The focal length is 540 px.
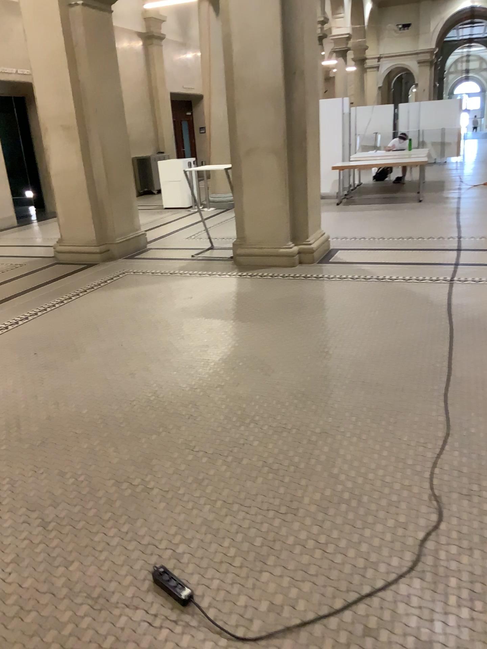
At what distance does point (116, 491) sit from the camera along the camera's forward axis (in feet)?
8.00

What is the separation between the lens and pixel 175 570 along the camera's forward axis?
199 cm

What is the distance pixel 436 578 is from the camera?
1861mm

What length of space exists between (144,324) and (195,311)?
475 millimetres

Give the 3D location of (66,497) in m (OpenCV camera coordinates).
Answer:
(-0.79, 0.80, 2.43)

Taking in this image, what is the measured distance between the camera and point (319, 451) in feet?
8.60

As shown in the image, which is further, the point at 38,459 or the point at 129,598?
the point at 38,459

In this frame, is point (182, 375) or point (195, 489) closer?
point (195, 489)

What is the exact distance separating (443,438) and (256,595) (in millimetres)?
1277

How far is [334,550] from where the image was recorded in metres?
2.01

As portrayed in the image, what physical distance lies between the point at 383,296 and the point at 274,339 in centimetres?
128

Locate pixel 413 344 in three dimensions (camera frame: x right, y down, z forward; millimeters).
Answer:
(1179, 189, 3744)

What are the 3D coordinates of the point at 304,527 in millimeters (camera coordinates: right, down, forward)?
(244, 828, 2141)

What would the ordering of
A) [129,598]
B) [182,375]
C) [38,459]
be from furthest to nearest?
[182,375]
[38,459]
[129,598]

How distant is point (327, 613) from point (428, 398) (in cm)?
158

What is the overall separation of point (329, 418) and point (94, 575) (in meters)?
1.43

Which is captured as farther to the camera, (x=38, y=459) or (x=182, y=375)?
(x=182, y=375)

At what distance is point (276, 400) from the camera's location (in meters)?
3.15

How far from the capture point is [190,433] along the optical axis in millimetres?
2865

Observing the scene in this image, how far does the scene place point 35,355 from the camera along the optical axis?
4086 millimetres

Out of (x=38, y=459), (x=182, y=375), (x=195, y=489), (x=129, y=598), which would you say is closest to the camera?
(x=129, y=598)

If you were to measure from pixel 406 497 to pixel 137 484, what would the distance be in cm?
118

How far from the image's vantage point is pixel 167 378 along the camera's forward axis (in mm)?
3541
